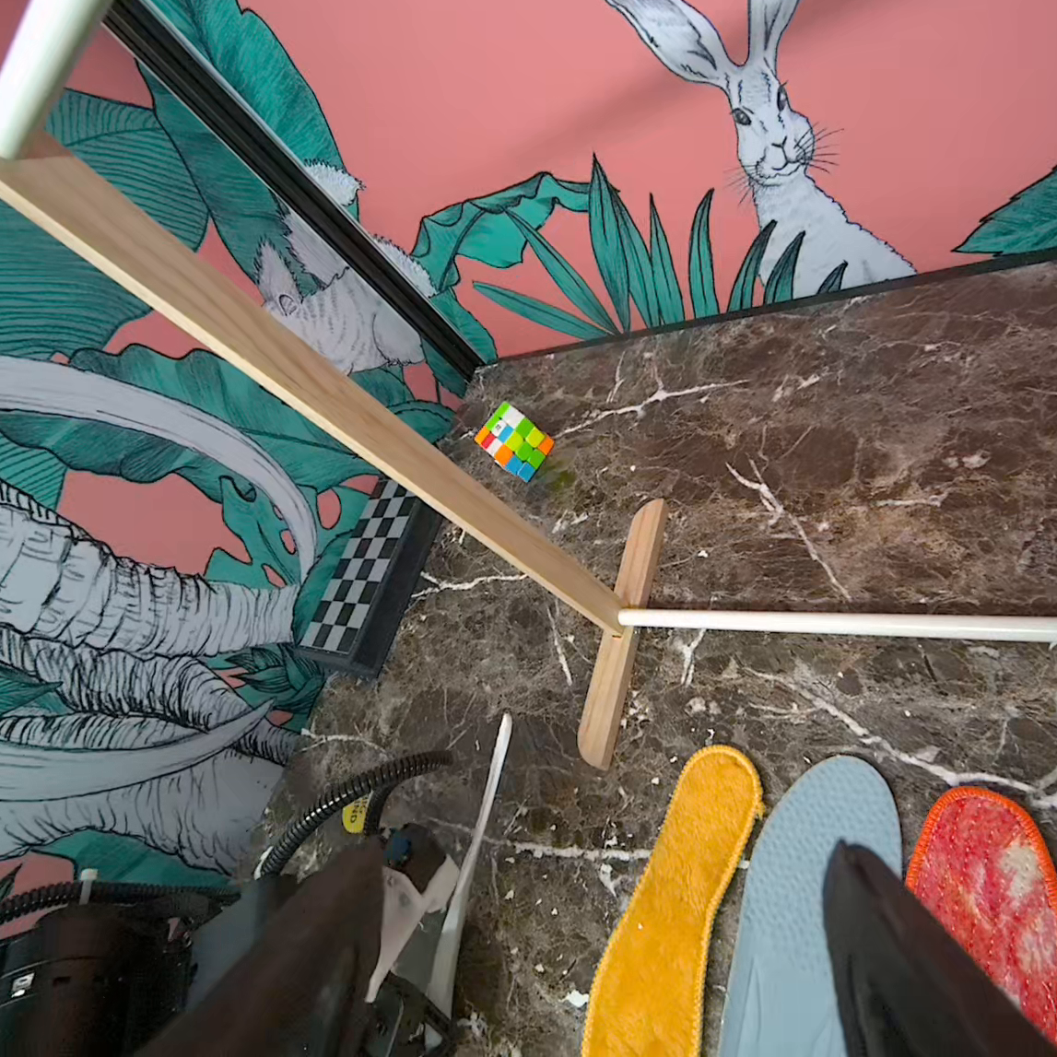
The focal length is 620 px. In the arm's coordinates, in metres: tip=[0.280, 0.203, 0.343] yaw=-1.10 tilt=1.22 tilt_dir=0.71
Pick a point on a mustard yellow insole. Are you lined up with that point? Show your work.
Mustard yellow insole: pixel (644, 1013)
Spot straight below the gripper: (956, 1004)
Error right in the picture ≈ -0.176 m
Error up in the picture ≈ 0.000 m
Picture right, in the arm's axes = (cos(yaw), sin(yaw)) = (cos(-1.10), sin(-1.10)) = (0.454, -0.891)
Picture up, in the arm's axes = (-sin(yaw), cos(yaw)) = (0.891, 0.454)
Move = error right × picture right + error up × picture up = -0.176 × (0.454, -0.891) + 0.000 × (0.891, 0.454) = (-0.080, 0.157) m
New position = tip + move = (0.280, 0.203) + (-0.080, 0.157) = (0.200, 0.360) m
Distance to move = √((-0.080)² + 0.157²) = 0.176 m
Lined up (within 0.02 m)? 0.176 ≥ 0.02, so no
